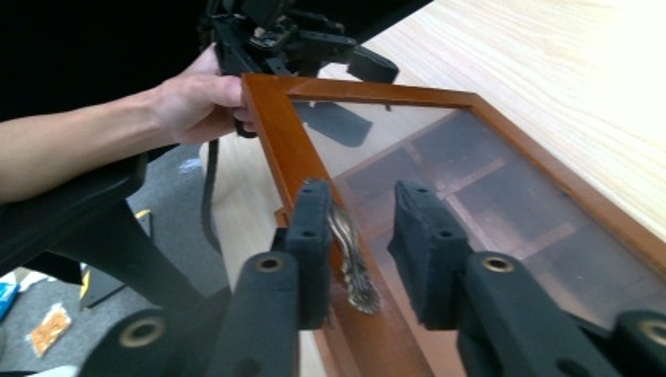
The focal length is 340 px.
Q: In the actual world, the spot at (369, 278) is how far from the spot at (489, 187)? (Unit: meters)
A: Just about 0.13 meters.
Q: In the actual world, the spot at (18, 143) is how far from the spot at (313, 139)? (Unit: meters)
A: Just about 0.32 meters.
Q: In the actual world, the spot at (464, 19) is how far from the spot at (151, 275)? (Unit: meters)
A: Just about 0.55 meters.
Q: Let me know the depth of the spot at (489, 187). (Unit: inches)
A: Somewhere near 8 inches.
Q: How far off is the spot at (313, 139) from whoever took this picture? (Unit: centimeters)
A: That's 19 centimeters.
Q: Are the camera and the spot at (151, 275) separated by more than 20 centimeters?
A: yes
